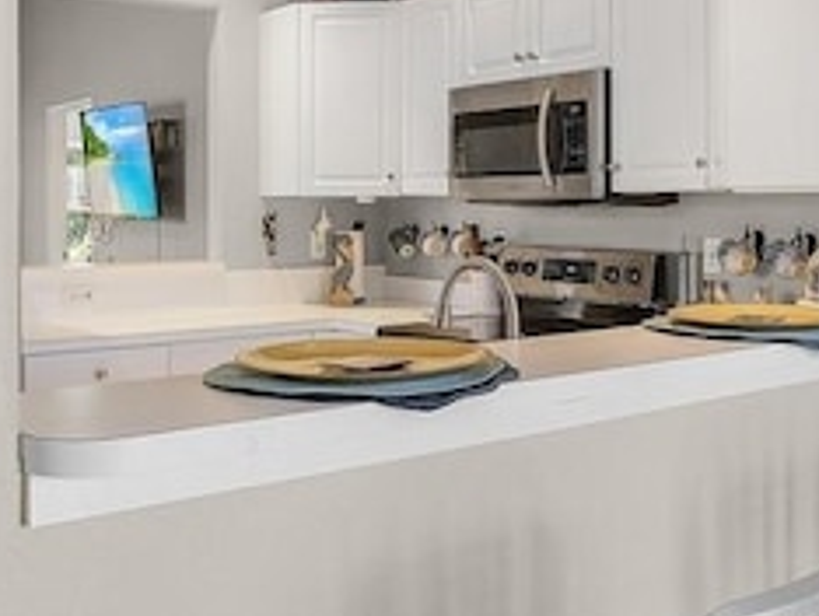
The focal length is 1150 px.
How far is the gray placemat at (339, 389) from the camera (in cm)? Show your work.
Opposite edges: (204, 383), (515, 375)
Actual size ≈ 36.1 cm
Apparent size = √((515 − 204)² + (383 − 375)²) = 311 px
Depth = focal length × actual size ÷ apparent size = 1150 × 36.1 ÷ 311 = 133.5 cm
